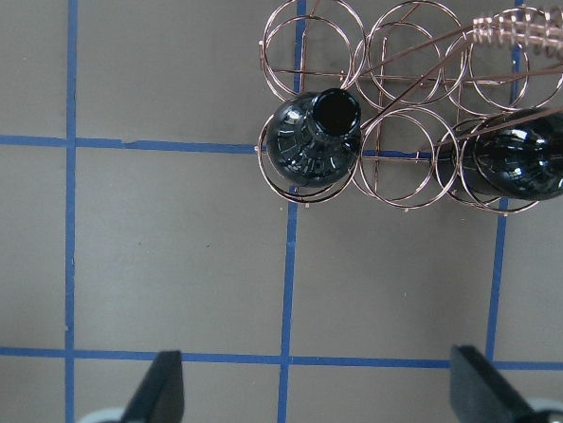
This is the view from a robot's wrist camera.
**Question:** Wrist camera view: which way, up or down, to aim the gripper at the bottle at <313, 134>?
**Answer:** up

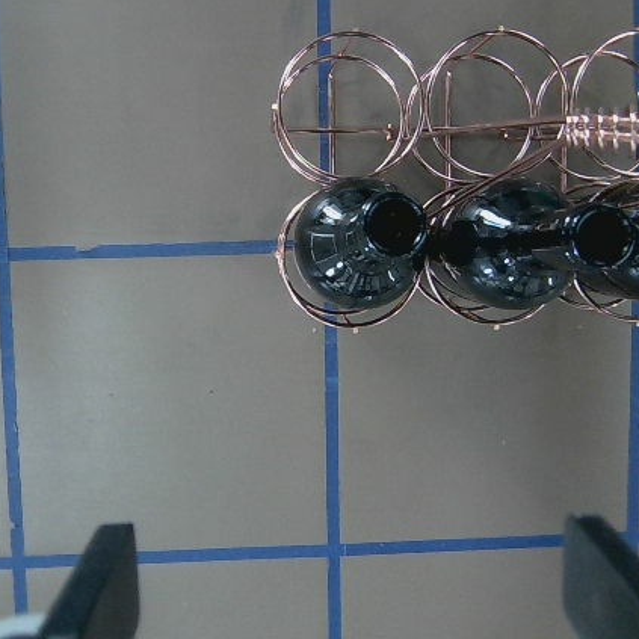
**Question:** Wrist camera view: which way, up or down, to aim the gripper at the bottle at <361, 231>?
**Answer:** up

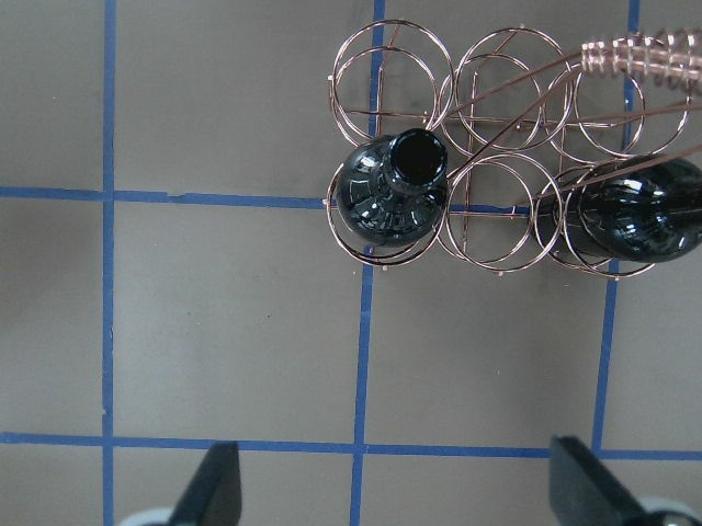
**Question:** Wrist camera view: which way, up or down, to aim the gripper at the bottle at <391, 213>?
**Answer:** up

